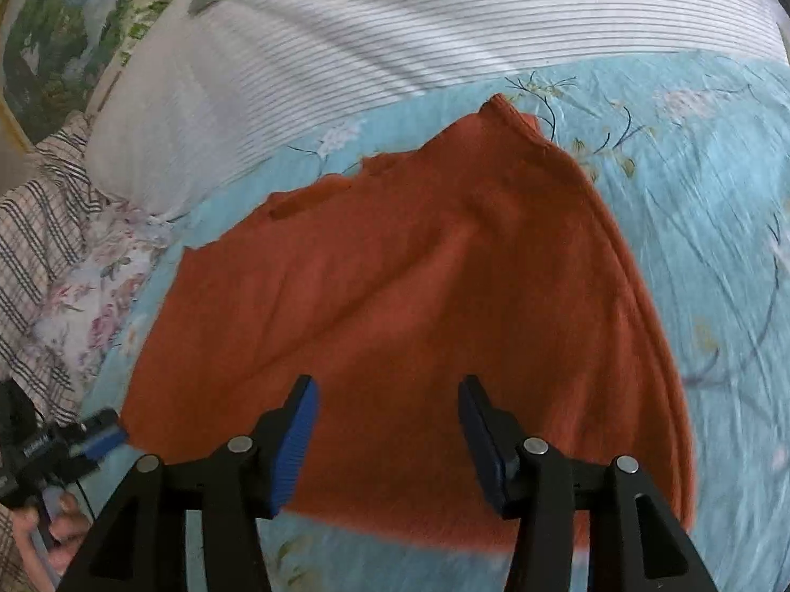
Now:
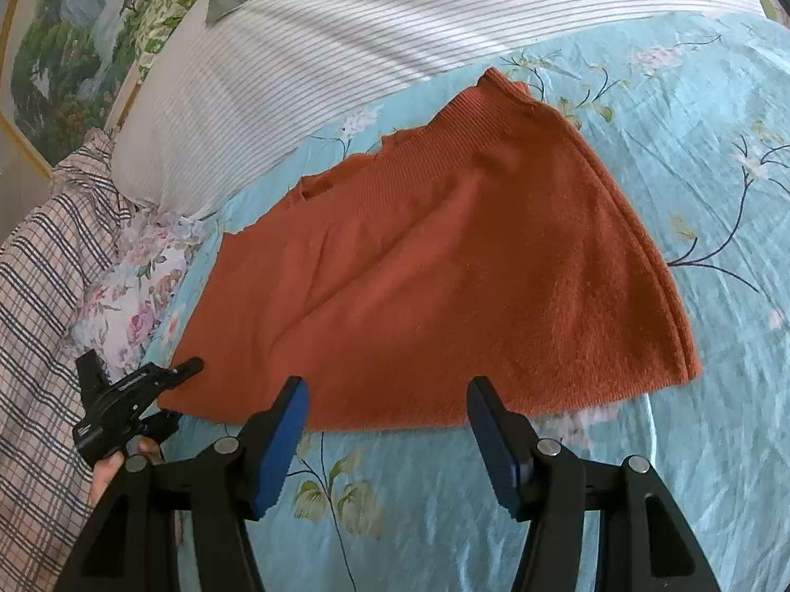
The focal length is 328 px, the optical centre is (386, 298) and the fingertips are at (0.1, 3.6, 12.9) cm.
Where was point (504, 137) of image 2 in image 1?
[505, 182]
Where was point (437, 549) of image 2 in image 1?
out of view
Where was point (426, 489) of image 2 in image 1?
out of view
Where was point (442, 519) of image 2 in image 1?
out of view
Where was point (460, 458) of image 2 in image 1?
[414, 577]
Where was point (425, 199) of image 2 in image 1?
[404, 245]
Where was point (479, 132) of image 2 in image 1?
[477, 172]
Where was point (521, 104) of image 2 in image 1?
[530, 144]
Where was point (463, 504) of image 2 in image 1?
out of view
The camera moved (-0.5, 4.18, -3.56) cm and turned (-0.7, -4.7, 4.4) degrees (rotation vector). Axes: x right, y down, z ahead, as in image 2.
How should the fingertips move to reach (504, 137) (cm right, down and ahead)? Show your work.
Match in image 1: (505, 182)
Lens distortion: too large to triangulate
Depth by eye ≈ 22.3 cm
Right of the camera ≈ 9.2 cm
Down from the camera ≈ -12.6 cm
From the fingertips = (right, down, depth) - fingertips = (9.2, -12.6, 22.3) - (0.1, 3.6, 12.9) = (9.1, -16.2, 9.4) cm
Is that point where the fingertips would close? no
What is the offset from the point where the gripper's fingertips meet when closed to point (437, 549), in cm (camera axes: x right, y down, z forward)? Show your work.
Match in image 1: out of view, so can't triangulate
Depth by eye ≈ 11.3 cm
Right of the camera ≈ 2.3 cm
Down from the camera ≈ 11.2 cm
From the fingertips = (right, down, depth) - fingertips = (2.3, 11.2, 11.3) - (0.1, 3.6, 12.9) = (2.2, 7.6, -1.6) cm
Is that point where the fingertips would close? no
